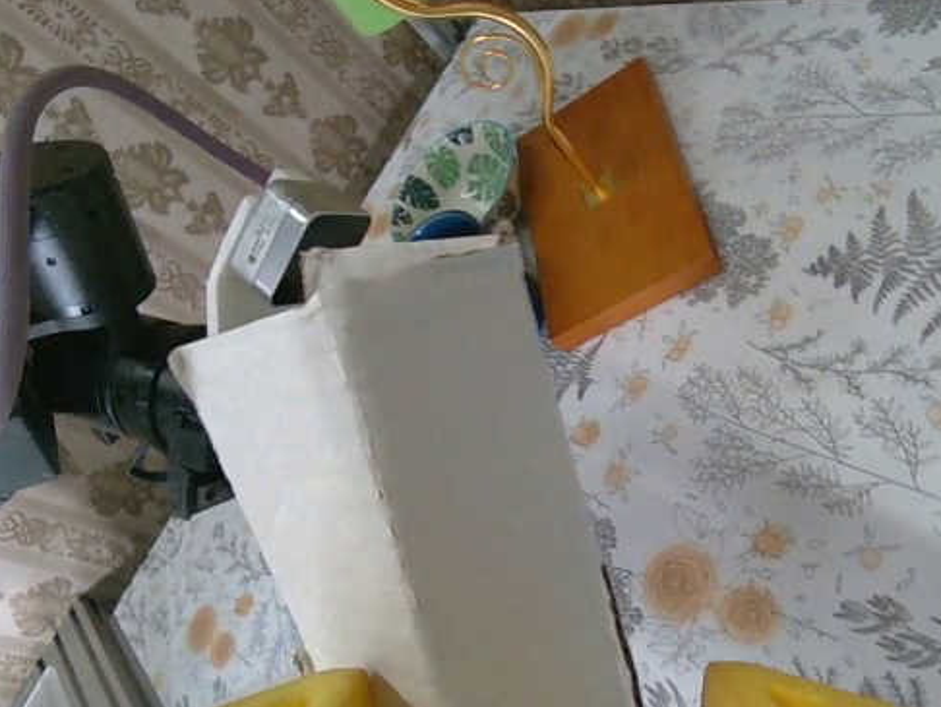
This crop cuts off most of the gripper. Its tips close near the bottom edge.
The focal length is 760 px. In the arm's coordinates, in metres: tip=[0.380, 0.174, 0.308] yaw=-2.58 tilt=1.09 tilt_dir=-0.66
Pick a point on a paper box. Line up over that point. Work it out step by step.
Paper box: pixel (382, 421)
Where the gripper would land: (538, 700)
Offset right in the image ≈ 0.004 m
Offset up in the image ≈ 0.022 m
Image right, in the arm's axes = (cos(yaw), sin(yaw)) = (cos(-2.58), sin(-2.58)) = (-0.846, -0.533)
Image up, in the arm's axes = (-sin(yaw), cos(yaw)) = (0.533, -0.846)
Move = offset right × image right + offset up × image up = 0.004 × (-0.846, -0.533) + 0.022 × (0.533, -0.846) = (0.008, -0.021) m
Target = tip + move = (0.380, 0.174) + (0.008, -0.021) = (0.388, 0.153) m
Length of the move = √(0.008² + (-0.021)²) = 0.022 m
Lined up to begin with (within 0.02 m)? 0.022 ≥ 0.02, so no
